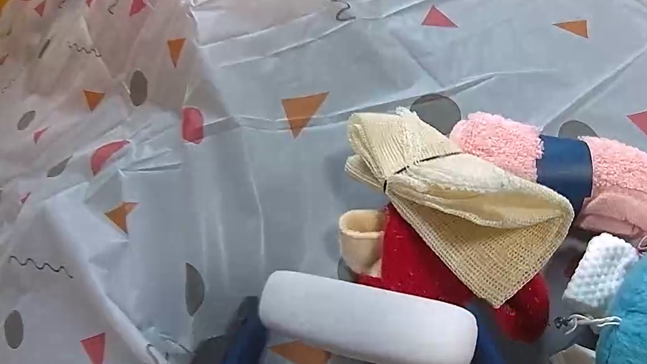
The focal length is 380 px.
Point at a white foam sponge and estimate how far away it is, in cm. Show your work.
Location: (371, 325)
Opposite edges: (360, 359), (375, 287)
Size in pixels = √((375 - 360)² + (359 - 287)²) = 74 px
True size ≈ 1.9 cm
Depth = focal length · true size / size in pixels = 380 · 1.9 / 74 = 9.8 cm
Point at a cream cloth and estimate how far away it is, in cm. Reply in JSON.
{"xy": [496, 226], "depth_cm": 13.1}
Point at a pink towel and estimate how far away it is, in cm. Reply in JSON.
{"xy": [627, 203], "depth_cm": 15.7}
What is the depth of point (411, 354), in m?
0.09
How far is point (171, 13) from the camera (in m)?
0.23
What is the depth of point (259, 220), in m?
0.20
